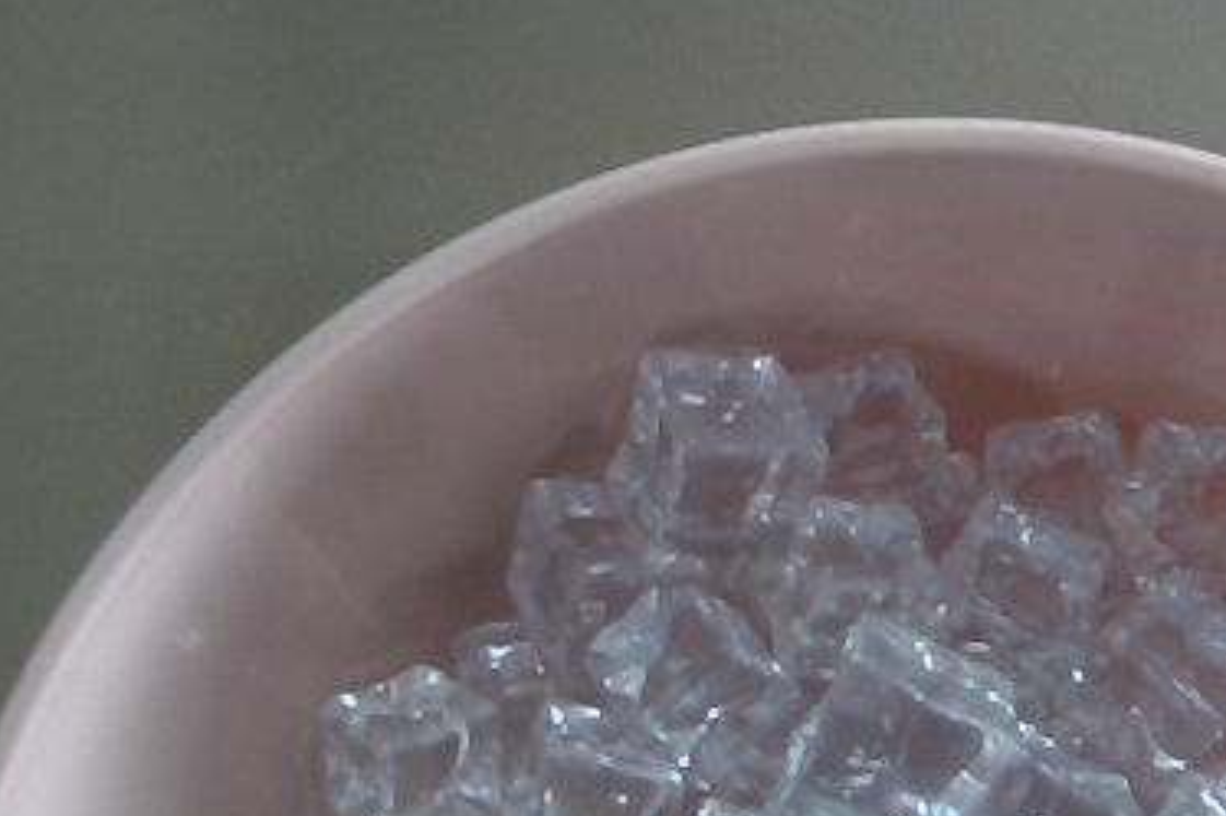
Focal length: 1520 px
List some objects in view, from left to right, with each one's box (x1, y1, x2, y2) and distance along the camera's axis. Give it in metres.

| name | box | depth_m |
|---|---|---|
| clear plastic ice cube | [456, 623, 554, 780] | 0.208 |
| clear plastic ice cube | [505, 478, 649, 691] | 0.205 |
| clear plastic ice cube | [606, 347, 826, 551] | 0.200 |
| clear plastic ice cube | [764, 495, 938, 685] | 0.201 |
| clear plastic ice cube | [800, 351, 977, 544] | 0.207 |
| clear plastic ice cube | [941, 495, 1111, 655] | 0.202 |
| clear plastic ice cube | [983, 413, 1128, 534] | 0.208 |

